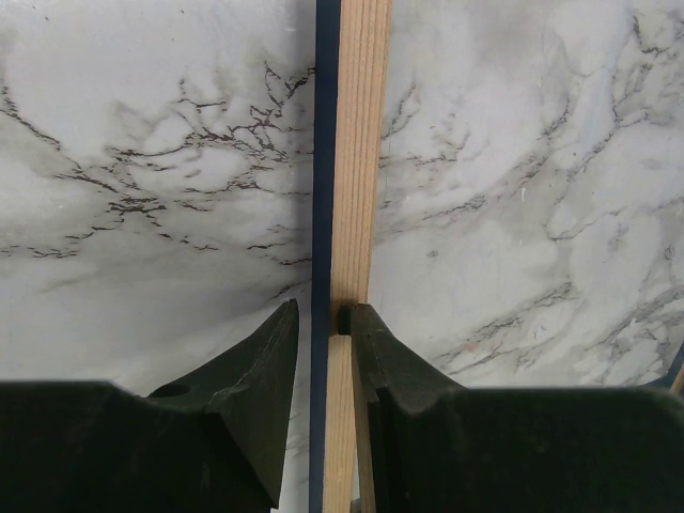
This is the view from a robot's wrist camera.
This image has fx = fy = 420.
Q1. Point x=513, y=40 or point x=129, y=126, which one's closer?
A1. point x=129, y=126

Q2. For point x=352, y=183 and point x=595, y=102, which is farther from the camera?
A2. point x=595, y=102

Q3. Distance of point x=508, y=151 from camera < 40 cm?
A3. yes

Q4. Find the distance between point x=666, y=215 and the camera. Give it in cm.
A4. 24.4

